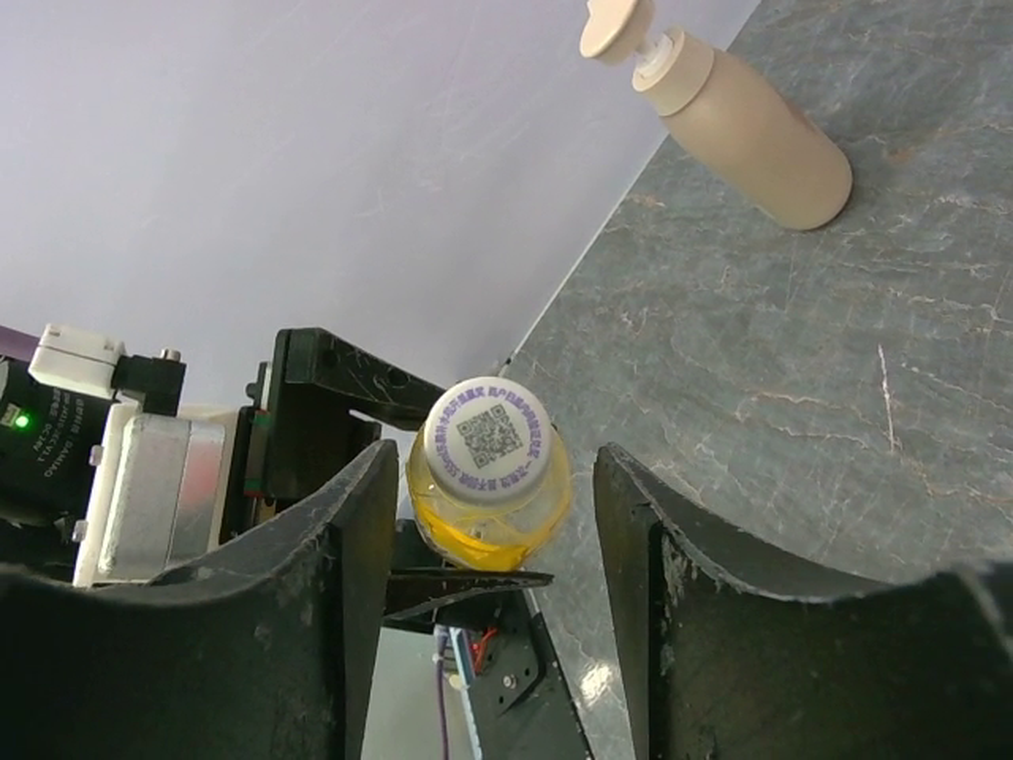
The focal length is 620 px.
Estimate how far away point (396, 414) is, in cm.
25.2
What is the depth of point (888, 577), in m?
0.323
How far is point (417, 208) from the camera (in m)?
0.683
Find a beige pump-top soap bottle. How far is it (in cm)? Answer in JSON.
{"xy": [722, 111], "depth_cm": 37.1}
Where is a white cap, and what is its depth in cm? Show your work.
Position in the image: (486, 434)
Endpoints: (423, 440), (551, 440)
Span in the image = 551 − 423 = 128 px
True span ≈ 2.9 cm
Distance from the camera = focal length × true span / span in the image = 620 × 2.9 / 128 = 14.0 cm
